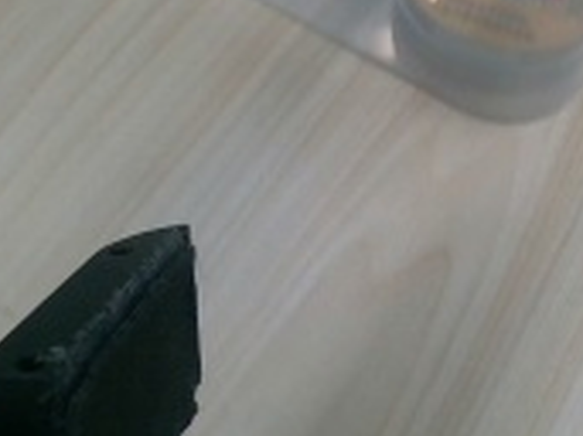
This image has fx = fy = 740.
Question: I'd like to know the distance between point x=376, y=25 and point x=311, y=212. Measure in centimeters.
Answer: 6.7 cm

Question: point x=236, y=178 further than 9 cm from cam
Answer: yes

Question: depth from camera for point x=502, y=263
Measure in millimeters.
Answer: 203 mm

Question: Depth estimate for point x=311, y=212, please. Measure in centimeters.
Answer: 21.5 cm

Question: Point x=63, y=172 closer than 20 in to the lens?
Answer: yes

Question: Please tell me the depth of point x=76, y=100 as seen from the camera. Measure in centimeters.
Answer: 23.7 cm

